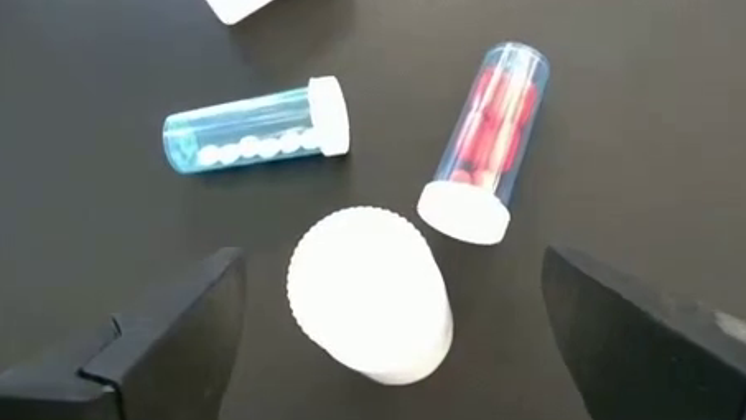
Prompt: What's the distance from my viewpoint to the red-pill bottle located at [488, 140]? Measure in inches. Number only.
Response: 6.5

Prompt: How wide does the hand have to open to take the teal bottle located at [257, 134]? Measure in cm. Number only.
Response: 2.3

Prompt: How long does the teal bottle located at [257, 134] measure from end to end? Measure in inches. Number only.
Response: 2.6

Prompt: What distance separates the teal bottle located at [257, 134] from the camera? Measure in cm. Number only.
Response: 18.7

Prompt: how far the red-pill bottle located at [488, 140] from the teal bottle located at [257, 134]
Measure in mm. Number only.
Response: 78

